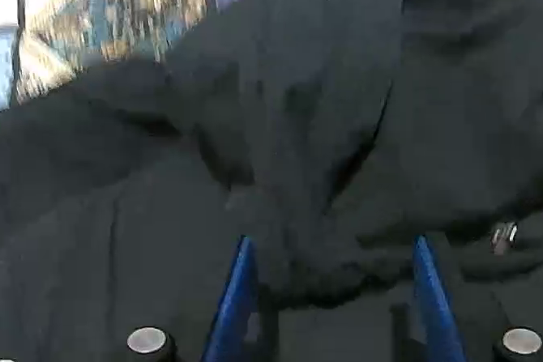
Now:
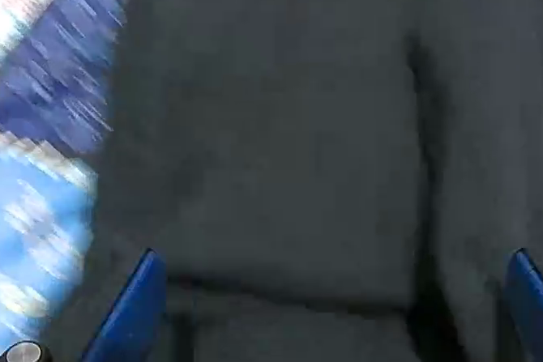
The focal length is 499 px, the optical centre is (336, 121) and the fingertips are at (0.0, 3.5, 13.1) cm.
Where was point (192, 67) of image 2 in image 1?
[48, 303]
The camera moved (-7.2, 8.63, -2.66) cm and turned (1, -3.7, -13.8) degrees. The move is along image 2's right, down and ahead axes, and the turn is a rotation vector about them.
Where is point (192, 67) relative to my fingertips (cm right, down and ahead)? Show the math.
Same point in image 1: (48, 303)
Lens distortion: too large to triangulate
Depth ≈ 21.2 cm
Right of the camera ≈ -6.3 cm
Down from the camera ≈ -2.4 cm
Offset = (right, down, depth) − fingertips = (-6.3, -2.4, 21.2) − (0.0, 3.5, 13.1) = (-6.3, -5.9, 8.1) cm
Between the fingers? no
